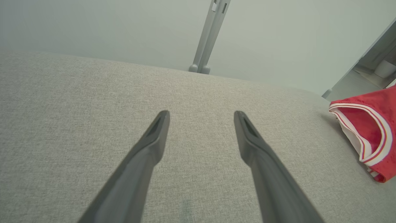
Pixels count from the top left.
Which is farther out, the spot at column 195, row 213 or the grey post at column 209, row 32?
the grey post at column 209, row 32
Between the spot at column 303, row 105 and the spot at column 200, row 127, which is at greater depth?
the spot at column 303, row 105
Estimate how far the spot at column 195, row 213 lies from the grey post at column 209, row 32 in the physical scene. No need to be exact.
0.61 m
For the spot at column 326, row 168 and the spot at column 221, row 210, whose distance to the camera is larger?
the spot at column 326, row 168
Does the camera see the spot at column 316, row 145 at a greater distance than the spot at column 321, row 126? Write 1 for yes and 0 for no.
0
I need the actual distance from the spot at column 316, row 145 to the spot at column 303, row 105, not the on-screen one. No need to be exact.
0.17 m
